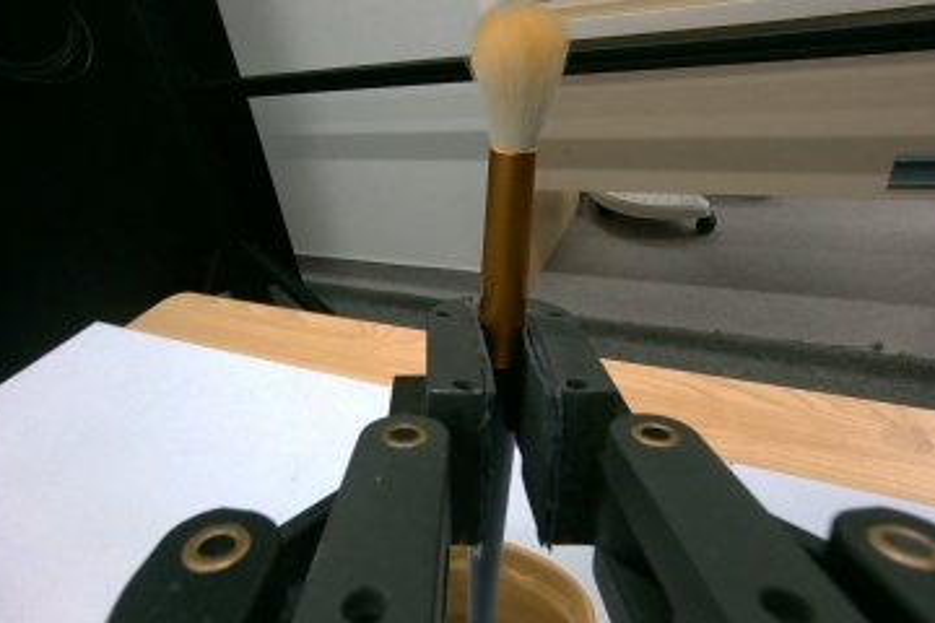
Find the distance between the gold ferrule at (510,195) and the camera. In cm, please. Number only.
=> 8.9
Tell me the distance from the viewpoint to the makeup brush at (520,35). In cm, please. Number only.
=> 7.8
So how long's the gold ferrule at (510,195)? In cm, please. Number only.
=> 3.7
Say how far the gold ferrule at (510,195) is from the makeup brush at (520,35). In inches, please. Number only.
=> 0.9
